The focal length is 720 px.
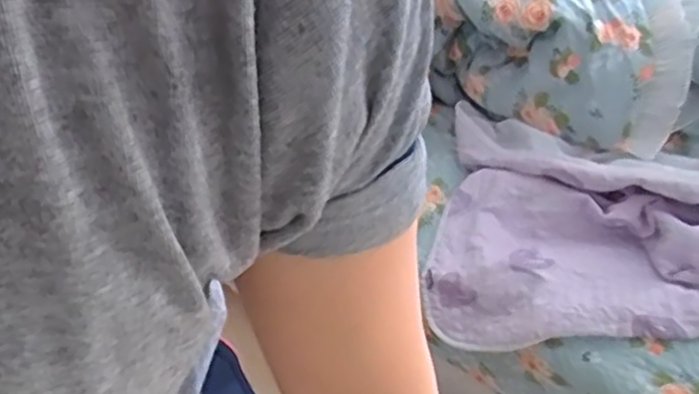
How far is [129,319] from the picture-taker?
0.676 ft

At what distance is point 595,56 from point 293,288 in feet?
2.747

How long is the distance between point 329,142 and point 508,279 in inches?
32.12

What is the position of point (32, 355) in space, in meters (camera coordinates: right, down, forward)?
(-0.089, 0.045, 0.194)

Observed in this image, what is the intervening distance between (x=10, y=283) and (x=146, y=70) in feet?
0.224

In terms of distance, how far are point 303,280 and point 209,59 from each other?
112 mm

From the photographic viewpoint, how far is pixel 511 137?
3.654ft

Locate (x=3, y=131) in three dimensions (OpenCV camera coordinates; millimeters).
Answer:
(-83, -15, 171)

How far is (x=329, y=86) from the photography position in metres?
0.199

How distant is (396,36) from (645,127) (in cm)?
87.4

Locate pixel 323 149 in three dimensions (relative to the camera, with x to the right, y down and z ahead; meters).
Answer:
(-0.008, -0.013, 0.208)

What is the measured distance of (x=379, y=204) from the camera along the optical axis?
0.260 metres

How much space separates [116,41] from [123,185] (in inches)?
1.44

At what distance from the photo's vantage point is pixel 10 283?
188 millimetres

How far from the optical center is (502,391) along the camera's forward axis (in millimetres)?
1035

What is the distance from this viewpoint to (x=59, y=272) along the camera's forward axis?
0.620 feet

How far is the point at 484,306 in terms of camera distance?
99.1 centimetres

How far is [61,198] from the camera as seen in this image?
7.10 inches
